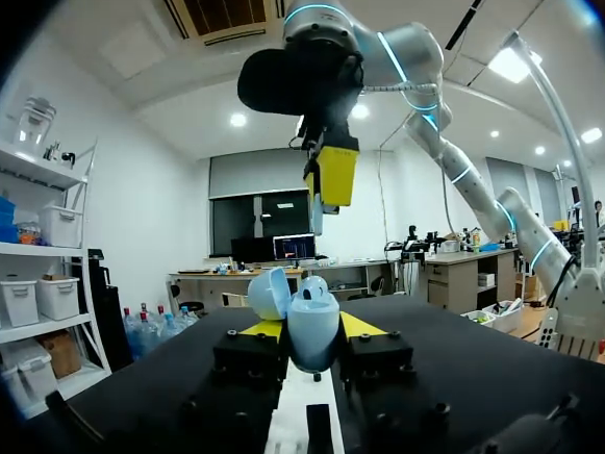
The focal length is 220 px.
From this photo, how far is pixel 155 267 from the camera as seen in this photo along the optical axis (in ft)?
6.937

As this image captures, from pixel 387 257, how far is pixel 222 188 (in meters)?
2.596

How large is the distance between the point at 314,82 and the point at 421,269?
2.249 m

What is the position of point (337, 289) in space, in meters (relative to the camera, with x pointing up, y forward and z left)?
(-0.765, 2.565, -0.427)

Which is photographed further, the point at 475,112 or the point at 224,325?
the point at 475,112

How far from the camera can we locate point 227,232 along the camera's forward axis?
319.4cm

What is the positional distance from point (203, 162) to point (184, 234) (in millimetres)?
1241

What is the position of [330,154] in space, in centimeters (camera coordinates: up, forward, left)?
(4.8, 14.0, -1.8)

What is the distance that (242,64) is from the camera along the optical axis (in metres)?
1.501

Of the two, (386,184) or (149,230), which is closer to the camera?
(149,230)

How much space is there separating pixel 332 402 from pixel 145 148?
2869mm

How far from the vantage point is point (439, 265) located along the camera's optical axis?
1650mm

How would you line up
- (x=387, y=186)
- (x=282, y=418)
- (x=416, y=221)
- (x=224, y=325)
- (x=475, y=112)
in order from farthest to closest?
1. (x=387, y=186)
2. (x=416, y=221)
3. (x=475, y=112)
4. (x=224, y=325)
5. (x=282, y=418)

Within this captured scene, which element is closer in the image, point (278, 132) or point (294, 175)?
point (278, 132)

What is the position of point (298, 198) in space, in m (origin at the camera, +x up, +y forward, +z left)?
(0.424, 3.231, 0.063)

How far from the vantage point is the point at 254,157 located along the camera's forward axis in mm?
3279

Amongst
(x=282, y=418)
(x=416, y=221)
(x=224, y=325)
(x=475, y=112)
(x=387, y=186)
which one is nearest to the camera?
(x=282, y=418)

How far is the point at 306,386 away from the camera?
232mm

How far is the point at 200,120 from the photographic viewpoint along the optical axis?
218.5 centimetres

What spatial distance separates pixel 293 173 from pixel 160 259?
7.246ft

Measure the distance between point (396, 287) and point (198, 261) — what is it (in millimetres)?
2777

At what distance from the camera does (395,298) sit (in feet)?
2.168

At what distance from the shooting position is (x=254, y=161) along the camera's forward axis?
3270mm
